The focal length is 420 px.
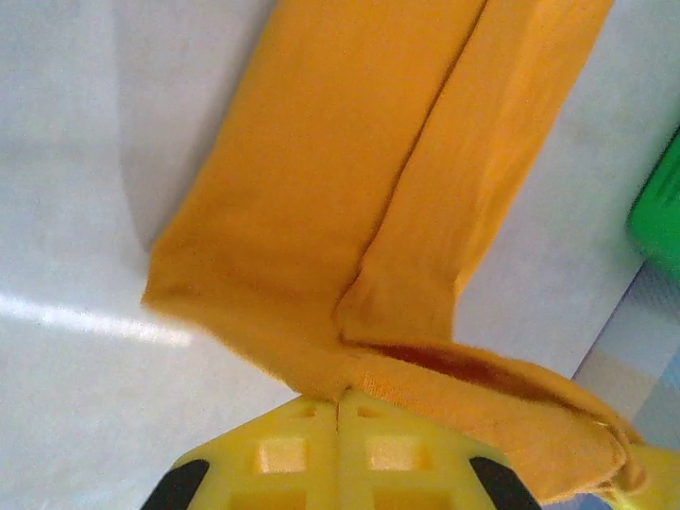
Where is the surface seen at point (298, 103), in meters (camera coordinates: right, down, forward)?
(-0.016, -0.067, 0.182)

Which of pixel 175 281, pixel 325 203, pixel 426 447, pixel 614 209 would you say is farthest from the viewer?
pixel 614 209

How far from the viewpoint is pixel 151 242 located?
169 mm

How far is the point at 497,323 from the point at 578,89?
0.669 feet

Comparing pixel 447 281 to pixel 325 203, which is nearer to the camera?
pixel 325 203

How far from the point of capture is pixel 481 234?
29.9cm

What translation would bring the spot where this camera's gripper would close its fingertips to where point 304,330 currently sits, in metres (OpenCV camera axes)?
(-0.016, 0.002, 0.116)

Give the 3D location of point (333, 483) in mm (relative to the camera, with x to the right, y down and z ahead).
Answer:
(0, 31, 57)

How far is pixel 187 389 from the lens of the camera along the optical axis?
20.8 cm

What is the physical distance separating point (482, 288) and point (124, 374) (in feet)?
0.88

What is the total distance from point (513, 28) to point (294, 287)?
0.19 metres

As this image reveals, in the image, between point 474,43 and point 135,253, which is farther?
point 474,43

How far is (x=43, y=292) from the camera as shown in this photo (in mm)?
152

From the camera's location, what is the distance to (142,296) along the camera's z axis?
0.567 feet

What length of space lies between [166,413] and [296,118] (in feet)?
0.51

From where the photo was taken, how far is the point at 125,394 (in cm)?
18.8

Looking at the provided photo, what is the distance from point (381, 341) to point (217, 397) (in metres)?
0.09

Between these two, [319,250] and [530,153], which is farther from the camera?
[530,153]

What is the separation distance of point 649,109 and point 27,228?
0.51m

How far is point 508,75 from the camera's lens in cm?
24.5

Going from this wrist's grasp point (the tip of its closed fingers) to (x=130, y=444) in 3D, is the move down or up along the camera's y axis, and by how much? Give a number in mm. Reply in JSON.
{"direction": "down", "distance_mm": 56}

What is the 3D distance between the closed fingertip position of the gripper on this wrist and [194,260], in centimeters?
11.1

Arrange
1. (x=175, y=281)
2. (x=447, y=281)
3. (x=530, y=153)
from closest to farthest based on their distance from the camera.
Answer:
(x=175, y=281) → (x=447, y=281) → (x=530, y=153)

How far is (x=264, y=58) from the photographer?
166 millimetres

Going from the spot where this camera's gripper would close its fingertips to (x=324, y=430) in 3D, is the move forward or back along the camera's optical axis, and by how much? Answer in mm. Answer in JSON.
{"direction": "back", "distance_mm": 21}

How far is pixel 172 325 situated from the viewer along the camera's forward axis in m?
0.19

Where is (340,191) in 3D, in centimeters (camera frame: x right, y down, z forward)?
(0.3, -3.3, 21.3)
